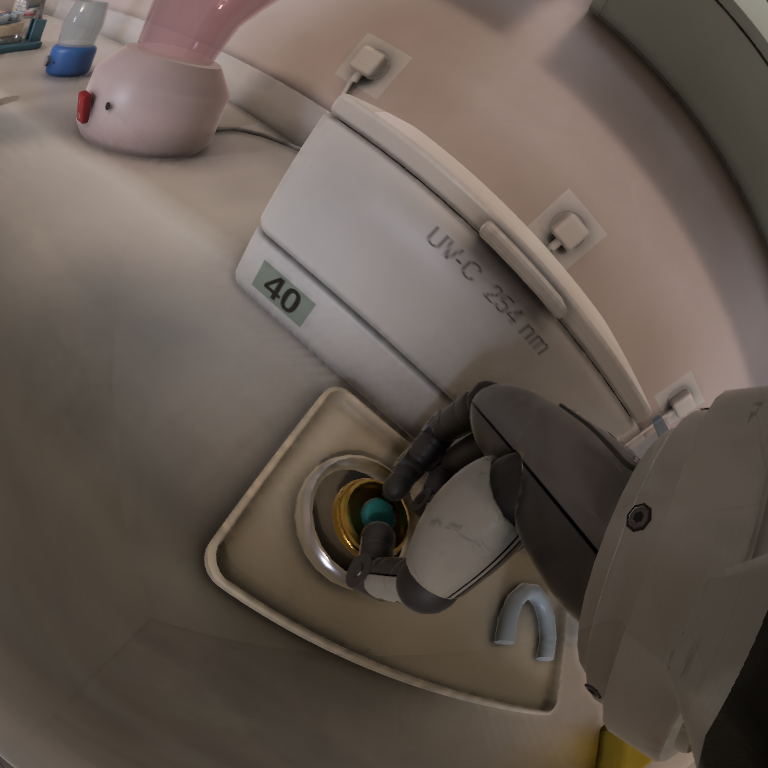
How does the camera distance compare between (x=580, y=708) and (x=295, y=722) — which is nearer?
(x=295, y=722)

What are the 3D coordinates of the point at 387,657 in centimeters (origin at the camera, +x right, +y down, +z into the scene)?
(0.2, 12.2, 12.1)

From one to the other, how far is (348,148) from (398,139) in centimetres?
2.4

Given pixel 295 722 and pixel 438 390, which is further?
pixel 438 390

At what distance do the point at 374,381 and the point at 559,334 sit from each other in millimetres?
105

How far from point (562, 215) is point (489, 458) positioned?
1.370 feet

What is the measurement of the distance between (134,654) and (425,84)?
550 millimetres

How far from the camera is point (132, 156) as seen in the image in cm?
19.1

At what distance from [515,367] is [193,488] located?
158 millimetres

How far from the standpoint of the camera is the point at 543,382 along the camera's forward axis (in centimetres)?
16.5

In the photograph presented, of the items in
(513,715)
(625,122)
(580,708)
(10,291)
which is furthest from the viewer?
(625,122)

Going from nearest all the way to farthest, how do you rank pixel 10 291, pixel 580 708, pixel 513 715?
pixel 10 291, pixel 513 715, pixel 580 708

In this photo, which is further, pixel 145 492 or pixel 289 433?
pixel 289 433

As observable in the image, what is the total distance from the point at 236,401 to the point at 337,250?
89 mm

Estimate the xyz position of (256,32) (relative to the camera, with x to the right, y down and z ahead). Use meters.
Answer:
(-0.197, -0.542, 0.307)

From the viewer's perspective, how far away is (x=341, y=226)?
0.507 feet

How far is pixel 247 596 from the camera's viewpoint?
0.325ft

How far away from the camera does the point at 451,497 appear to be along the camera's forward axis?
7.6 centimetres

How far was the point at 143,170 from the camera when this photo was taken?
192mm

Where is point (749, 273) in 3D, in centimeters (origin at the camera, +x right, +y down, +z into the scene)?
(52.9, -16.0, 27.8)

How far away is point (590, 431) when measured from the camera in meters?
0.069

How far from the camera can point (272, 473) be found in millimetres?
142

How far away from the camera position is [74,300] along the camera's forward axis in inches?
4.64
